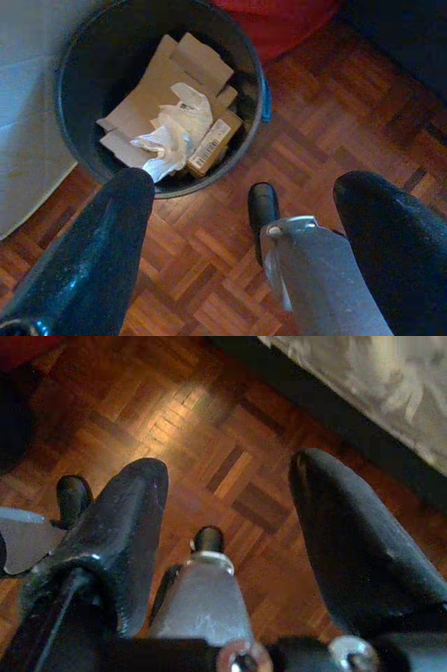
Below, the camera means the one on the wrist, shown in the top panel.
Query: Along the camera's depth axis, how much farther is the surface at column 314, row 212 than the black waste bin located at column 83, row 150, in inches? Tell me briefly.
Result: 8.6 inches, approximately.
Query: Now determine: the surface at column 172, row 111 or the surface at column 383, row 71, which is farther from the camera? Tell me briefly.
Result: My answer is the surface at column 383, row 71.
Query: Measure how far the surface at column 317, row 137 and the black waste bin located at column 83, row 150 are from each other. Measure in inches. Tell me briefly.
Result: It comes to 19.0 inches.
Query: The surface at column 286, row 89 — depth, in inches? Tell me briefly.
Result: Maybe 25.9 inches.
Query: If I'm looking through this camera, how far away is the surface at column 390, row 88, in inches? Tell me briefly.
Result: I'd estimate 25.3 inches.
